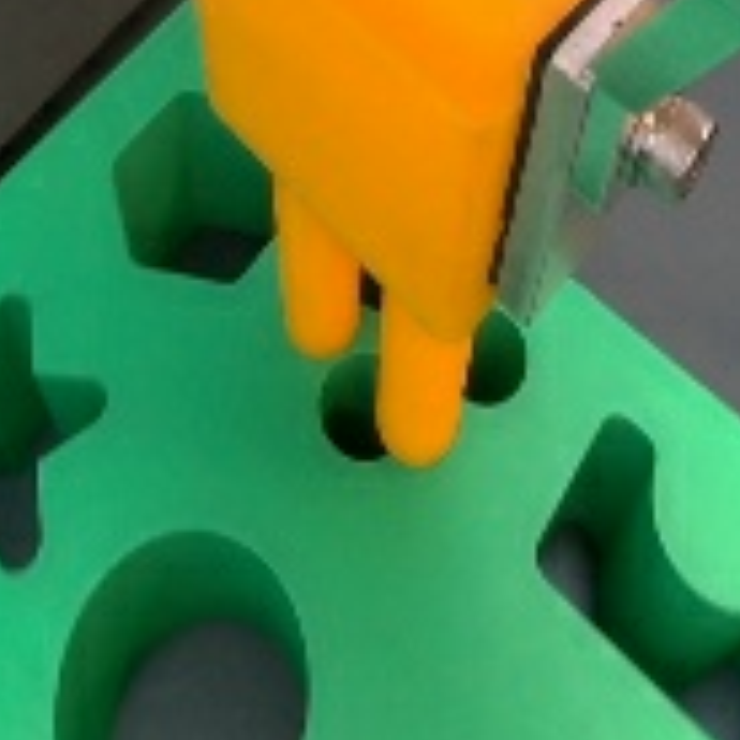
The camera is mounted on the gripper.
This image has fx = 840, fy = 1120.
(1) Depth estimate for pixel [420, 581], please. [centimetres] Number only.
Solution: 18.9
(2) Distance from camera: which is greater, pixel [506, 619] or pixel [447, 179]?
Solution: pixel [506, 619]
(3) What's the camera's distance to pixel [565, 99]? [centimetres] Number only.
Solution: 10.6
